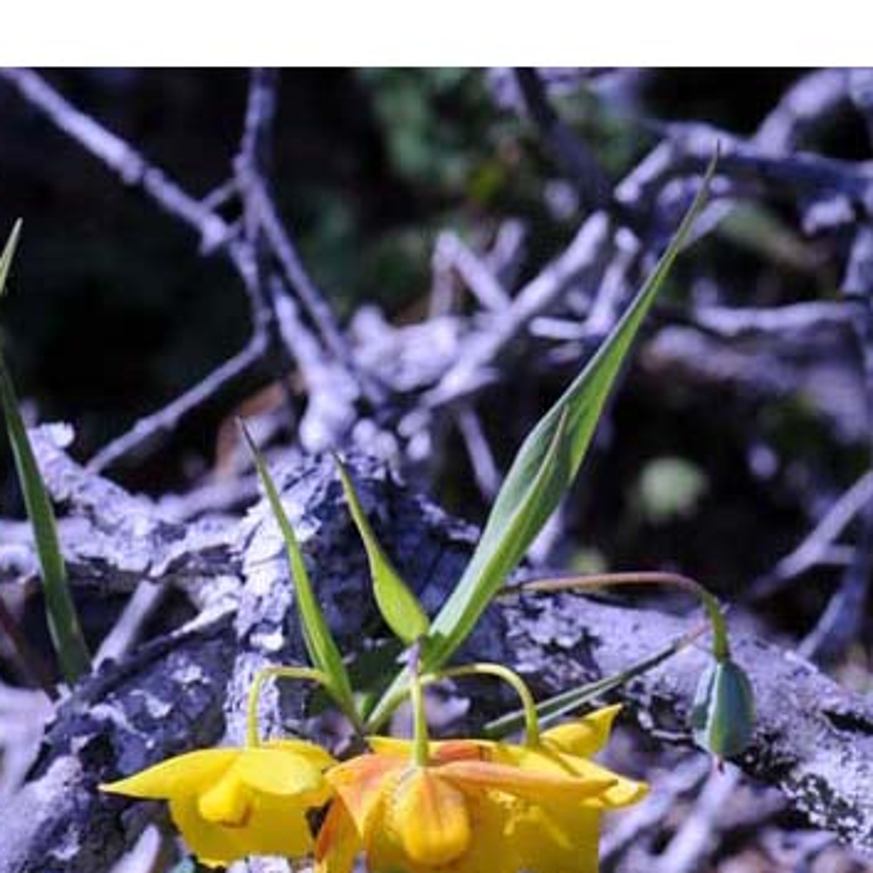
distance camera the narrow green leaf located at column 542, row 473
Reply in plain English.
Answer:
In camera coordinates, the narrow green leaf located at column 542, row 473 has a depth of 46.7 centimeters.
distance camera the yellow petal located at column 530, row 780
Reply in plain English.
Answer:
In camera coordinates, the yellow petal located at column 530, row 780 has a depth of 43.7 centimeters.
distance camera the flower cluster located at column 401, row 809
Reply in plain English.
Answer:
In camera coordinates, the flower cluster located at column 401, row 809 has a depth of 43.7 centimeters.
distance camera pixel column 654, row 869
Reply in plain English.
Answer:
In camera coordinates, pixel column 654, row 869 has a depth of 68.2 centimeters.
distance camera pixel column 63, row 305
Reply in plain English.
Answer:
In camera coordinates, pixel column 63, row 305 has a depth of 83.3 centimeters.
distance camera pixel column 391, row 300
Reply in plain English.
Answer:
In camera coordinates, pixel column 391, row 300 has a depth of 84.6 centimeters.
